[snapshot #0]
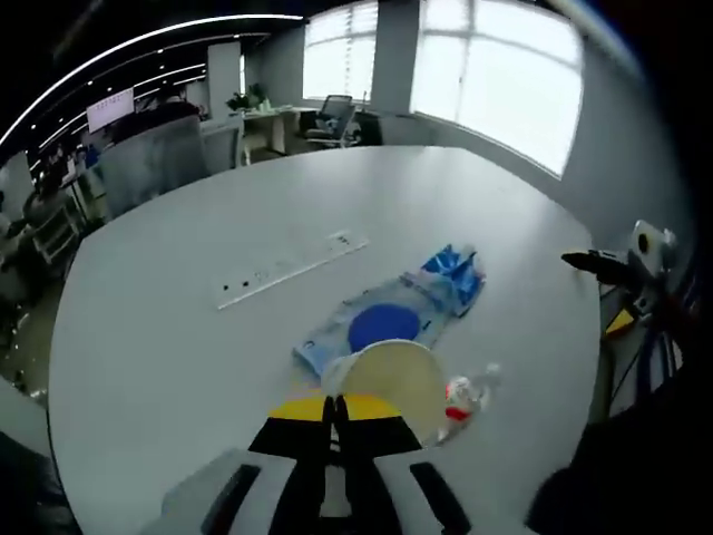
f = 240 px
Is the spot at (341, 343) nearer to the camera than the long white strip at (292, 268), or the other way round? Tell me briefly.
Should be the spot at (341, 343).
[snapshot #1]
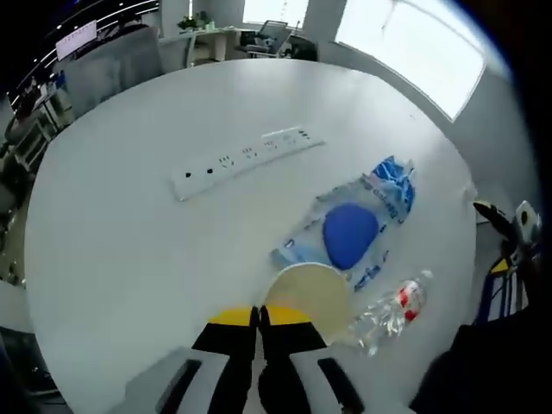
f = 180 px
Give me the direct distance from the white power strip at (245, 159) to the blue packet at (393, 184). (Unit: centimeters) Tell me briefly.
Somewhere around 25.2 centimeters.
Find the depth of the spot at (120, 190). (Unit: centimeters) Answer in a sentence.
It's roughly 23.3 centimeters from the lens.
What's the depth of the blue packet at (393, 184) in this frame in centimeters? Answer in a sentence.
It's roughly 25.5 centimeters from the lens.
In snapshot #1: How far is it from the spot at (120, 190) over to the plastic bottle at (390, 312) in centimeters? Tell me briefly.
Looks like 42.2 centimeters.
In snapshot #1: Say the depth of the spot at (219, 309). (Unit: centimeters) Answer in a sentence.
The depth is 18.6 centimeters.
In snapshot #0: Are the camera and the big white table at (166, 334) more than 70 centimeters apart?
No
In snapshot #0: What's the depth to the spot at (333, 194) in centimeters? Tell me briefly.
Close to 56.0 centimeters.
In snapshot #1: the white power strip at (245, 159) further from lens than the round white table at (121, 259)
Yes
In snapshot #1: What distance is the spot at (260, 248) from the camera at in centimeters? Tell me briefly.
About 21.8 centimeters.
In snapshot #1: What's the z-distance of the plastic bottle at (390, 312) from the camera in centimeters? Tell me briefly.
Close to 14.7 centimeters.
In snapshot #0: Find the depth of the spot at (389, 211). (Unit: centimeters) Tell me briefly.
Somewhere near 51.7 centimeters.
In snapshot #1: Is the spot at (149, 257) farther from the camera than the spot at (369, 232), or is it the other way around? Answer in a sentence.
The spot at (369, 232) is farther.
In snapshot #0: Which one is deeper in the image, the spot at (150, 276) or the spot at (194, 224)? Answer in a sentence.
The spot at (194, 224) is more distant.
